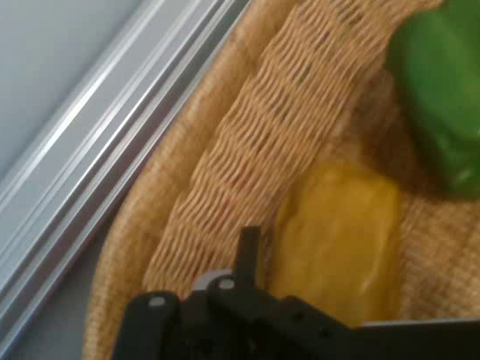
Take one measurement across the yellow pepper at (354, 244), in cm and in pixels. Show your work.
True span ≈ 5.6 cm
Edges: (272, 235), (399, 249)
Span in the image = √((399 − 272)² + (249 − 235)²) = 128 px
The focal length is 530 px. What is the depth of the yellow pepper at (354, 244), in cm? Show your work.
Depth = focal length × true span ÷ span in the image = 530 × 5.6 ÷ 128 = 23.2 cm
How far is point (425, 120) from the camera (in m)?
0.225
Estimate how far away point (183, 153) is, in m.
0.242
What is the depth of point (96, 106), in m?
0.302
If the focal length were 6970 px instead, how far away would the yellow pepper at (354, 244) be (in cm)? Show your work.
Depth = focal length × true span ÷ span in the image = 6970 × 5.6 ÷ 128 = 304.9 cm
